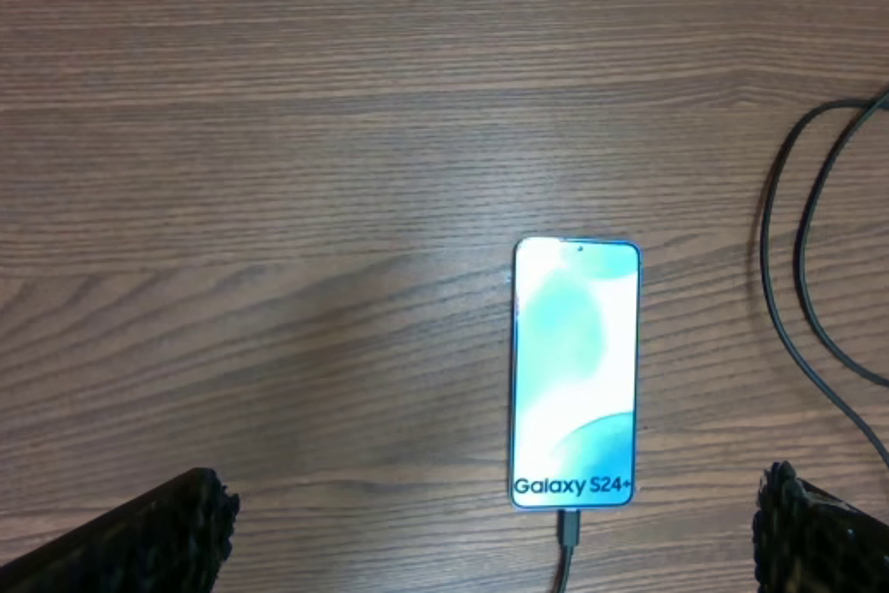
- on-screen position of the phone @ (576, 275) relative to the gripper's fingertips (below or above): Above
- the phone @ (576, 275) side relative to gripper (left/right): Right
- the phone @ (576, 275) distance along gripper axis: 231 millimeters
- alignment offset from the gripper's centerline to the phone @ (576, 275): Right: 45 millimeters / down: 58 millimeters
